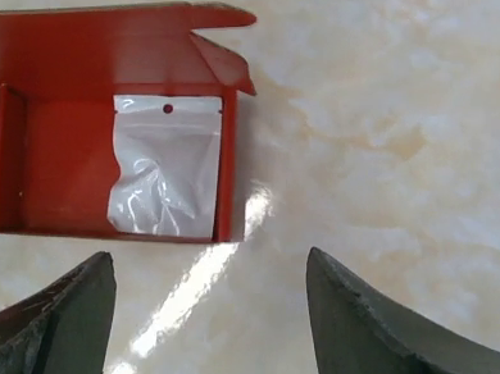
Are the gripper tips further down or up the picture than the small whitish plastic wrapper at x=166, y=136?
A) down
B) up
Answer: A) down
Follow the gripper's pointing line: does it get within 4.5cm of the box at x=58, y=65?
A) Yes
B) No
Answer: B) No
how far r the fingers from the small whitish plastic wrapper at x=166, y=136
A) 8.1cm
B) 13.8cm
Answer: B) 13.8cm
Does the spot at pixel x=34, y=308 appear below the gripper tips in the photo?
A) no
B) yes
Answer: B) yes
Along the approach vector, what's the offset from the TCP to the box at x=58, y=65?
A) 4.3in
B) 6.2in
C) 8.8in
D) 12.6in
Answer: A) 4.3in
